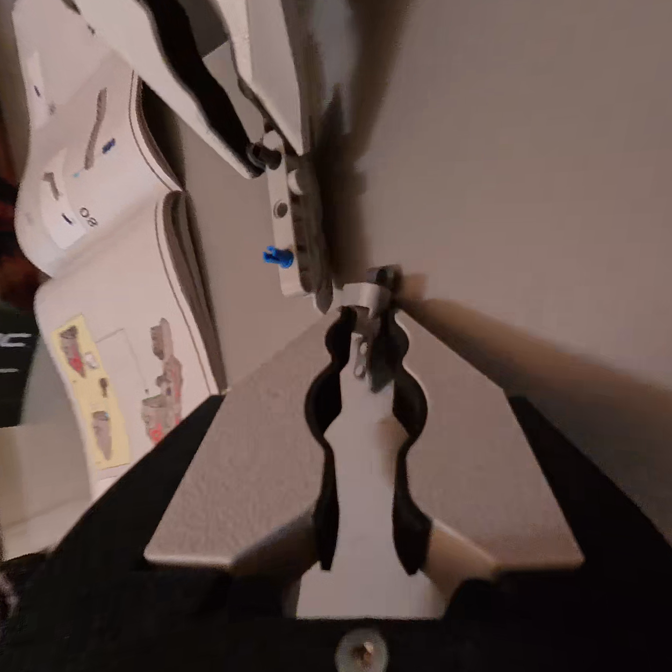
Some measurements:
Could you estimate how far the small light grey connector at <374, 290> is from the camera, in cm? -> Close to 13.4 cm.
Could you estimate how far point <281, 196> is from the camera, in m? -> It's about 0.143 m away.
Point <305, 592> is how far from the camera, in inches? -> Depth: 6.9 in.
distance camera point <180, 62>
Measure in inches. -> Close to 5.5 in.
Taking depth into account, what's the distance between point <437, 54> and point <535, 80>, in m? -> About 0.036 m.
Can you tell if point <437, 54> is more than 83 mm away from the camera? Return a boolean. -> True
